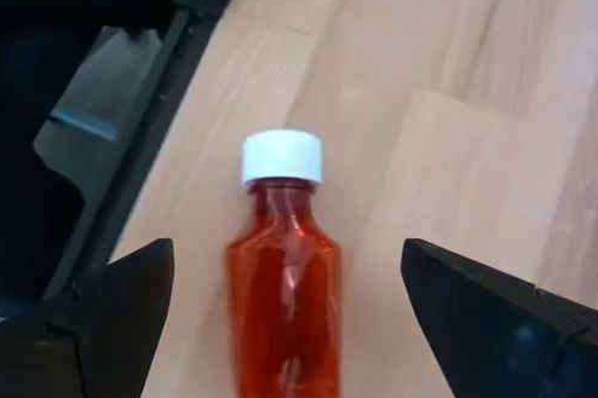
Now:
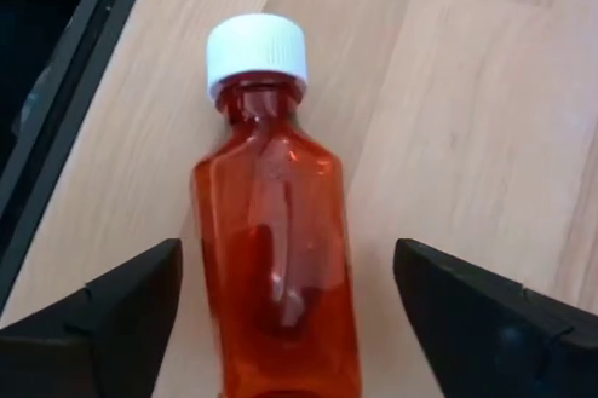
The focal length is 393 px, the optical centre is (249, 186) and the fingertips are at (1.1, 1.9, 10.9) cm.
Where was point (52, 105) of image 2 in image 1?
[114, 179]
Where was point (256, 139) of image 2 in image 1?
[275, 229]
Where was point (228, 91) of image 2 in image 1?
[257, 189]
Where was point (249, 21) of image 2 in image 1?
[276, 136]
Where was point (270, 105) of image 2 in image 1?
[289, 202]
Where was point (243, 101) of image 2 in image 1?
[269, 200]
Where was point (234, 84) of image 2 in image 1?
[262, 183]
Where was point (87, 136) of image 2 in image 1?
[141, 205]
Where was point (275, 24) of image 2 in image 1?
[296, 140]
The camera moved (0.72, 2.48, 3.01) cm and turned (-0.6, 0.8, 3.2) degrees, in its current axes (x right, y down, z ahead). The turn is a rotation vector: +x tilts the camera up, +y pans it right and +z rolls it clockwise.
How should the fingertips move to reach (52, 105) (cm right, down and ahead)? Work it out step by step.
In image 1: (114, 179)
Lens distortion: small
Corrected for the turn = (114, 179) rotated by (0.6, -0.8, -3.2) degrees = (108, 183)
Disparity in y = 183 − 105 = 78 px
Pixels from centre = 183 − 186 = -3 px
Depth = (focal length × move down − pixels from centre × move ahead) ÷ disparity = (393 × 2.48 − (-3) × 3.01) ÷ 78 = (974.64 − (-9.03)) ÷ 78 = 983.67 ÷ 78 = 12.6 cm
Right of the camera = (x − centre x) × depth ÷ focal length = (52 − 249) × 12.6 ÷ 393 = -6.3 cm
Down from the camera = (y − centre y) × depth ÷ focal length = (105 − 186) × 12.6 ÷ 393 = -2.6 cm
Offset = (right, down, depth) − fingertips = (-6.3, -2.6, 12.6) − (1.1, 1.9, 10.9) = (-7.4, -4.5, 1.7) cm
Is that point where the fingertips would close? no
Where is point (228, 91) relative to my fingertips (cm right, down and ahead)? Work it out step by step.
In image 1: (257, 189)
Lens distortion: small
Corrected for the turn = (257, 189) rotated by (0.6, -0.8, -3.2) degrees = (252, 185)
Disparity in y = 185 − 91 = 94 px
Pixels from centre = 185 − 186 = -1 px
Depth = (focal length × move down − pixels from centre × move ahead) ÷ disparity = (393 × 2.48 − (-1) × 3.01) ÷ 94 = (974.64 − (-3.01)) ÷ 94 = 977.65 ÷ 94 = 10.4 cm
Right of the camera = (x − centre x) × depth ÷ focal length = (228 − 249) × 10.4 ÷ 393 = -0.6 cm
Down from the camera = (y − centre y) × depth ÷ focal length = (91 − 186) × 10.4 ÷ 393 = -2.5 cm
Offset = (right, down, depth) − fingertips = (-0.6, -2.5, 10.4) − (1.1, 1.9, 10.9) = (-1.7, -4.4, -0.5) cm
Is that point where the fingertips would close? no
